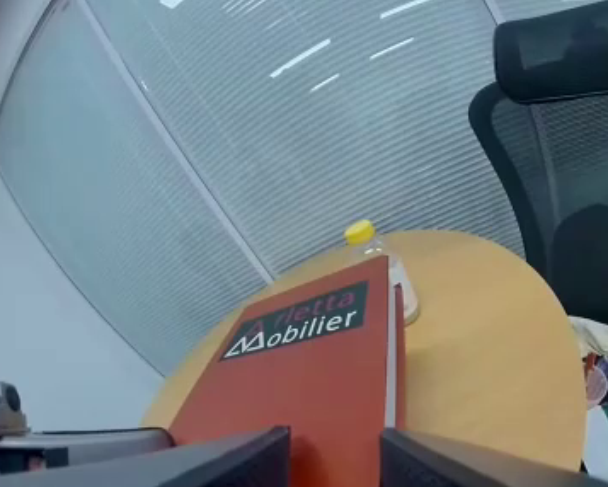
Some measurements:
In this picture, how far from the camera is the red book @ (304, 370)? [cm] A rough figure will do. Return JSON.
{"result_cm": 13}
Give the depth of point (212, 167) relative to the camera. [cm] A rough figure will do. Return JSON.
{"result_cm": 88}
Depth to point (562, 191), please. [cm] A rough figure will do. Return JSON.
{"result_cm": 35}
What distance separates point (212, 167) from the red book @ (304, 370)? [cm] A rough figure will do. Return JSON.
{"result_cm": 89}
If I'm looking through this camera, how far away is point (380, 329)? [cm] A rough figure will do. Return JSON.
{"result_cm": 13}
